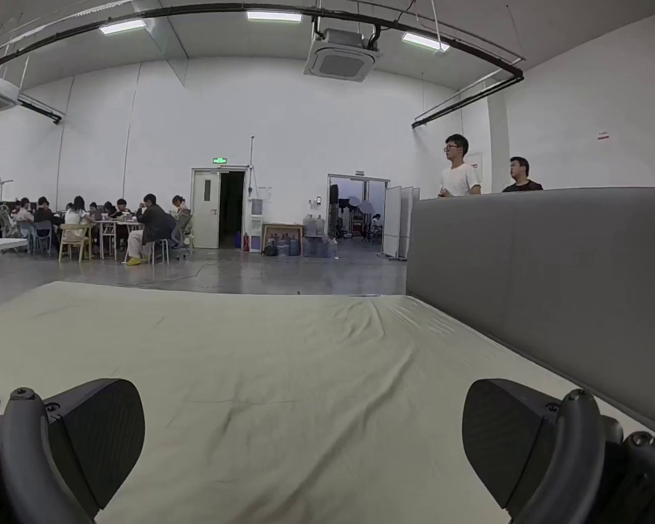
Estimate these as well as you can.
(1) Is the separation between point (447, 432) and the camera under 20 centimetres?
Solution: no
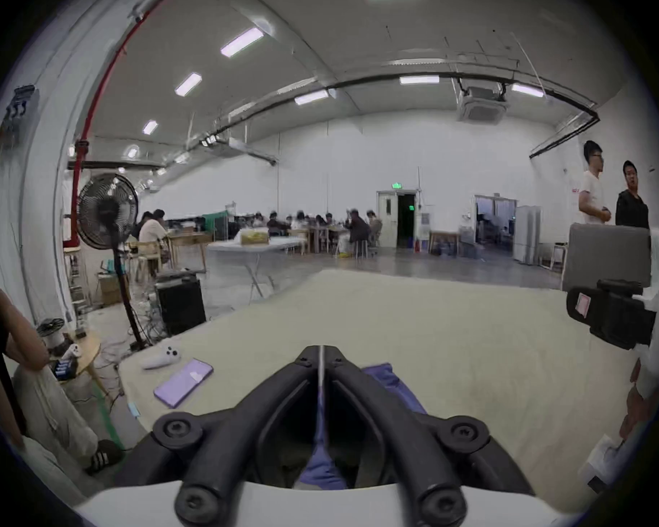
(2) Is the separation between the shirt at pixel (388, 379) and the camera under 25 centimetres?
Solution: no
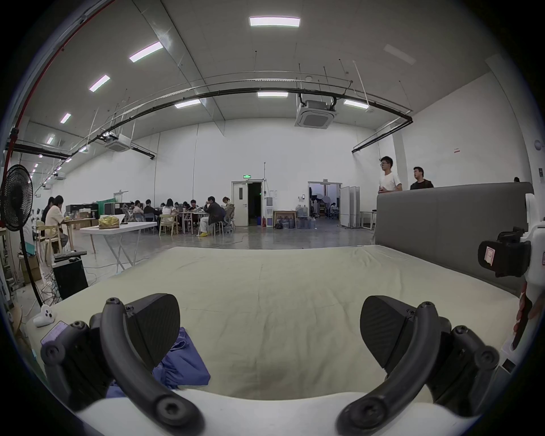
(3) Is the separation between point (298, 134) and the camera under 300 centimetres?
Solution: no
